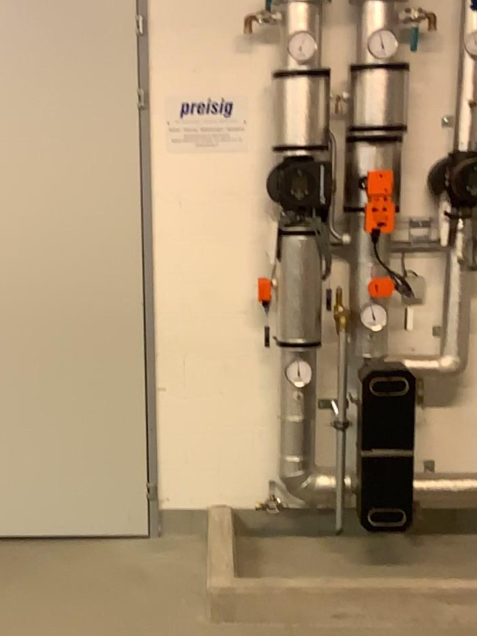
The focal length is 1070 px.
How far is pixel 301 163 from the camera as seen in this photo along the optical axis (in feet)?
12.6

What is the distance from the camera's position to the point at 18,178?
3.98 metres

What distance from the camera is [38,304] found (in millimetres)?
4054

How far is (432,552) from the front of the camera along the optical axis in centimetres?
396

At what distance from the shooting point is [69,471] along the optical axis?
4170 millimetres

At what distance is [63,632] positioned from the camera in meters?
3.35

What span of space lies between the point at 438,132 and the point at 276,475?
56.9 inches

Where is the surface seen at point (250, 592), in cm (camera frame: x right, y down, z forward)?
(4, 93, 360)

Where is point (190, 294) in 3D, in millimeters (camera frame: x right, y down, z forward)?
(-184, -88, 4084)

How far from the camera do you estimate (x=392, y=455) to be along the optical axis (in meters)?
3.98

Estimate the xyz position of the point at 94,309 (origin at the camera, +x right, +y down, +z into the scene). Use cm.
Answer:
(-55, -3, 407)

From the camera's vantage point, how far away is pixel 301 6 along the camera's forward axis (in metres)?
3.78

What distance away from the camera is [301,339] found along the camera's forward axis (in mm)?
3957
